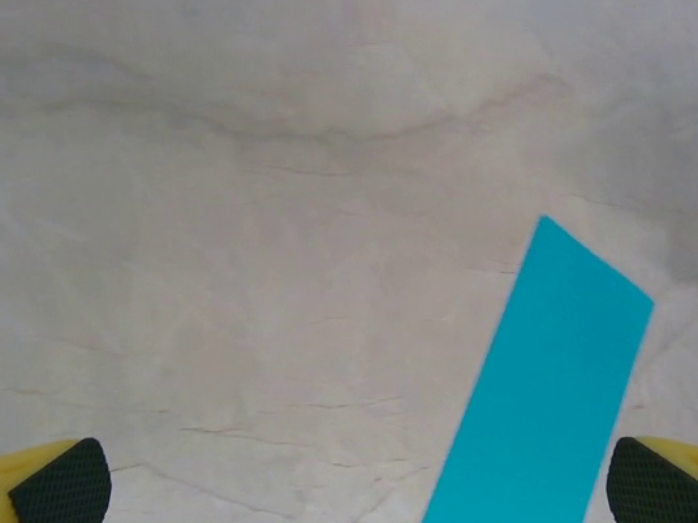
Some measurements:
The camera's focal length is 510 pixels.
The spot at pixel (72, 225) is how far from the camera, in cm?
About 15.9 centimetres.
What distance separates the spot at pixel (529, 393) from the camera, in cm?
Roughly 24.6 centimetres.
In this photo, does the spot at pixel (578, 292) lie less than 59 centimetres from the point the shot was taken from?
Yep.
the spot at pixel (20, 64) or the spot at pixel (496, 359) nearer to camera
The spot at pixel (20, 64) is nearer.
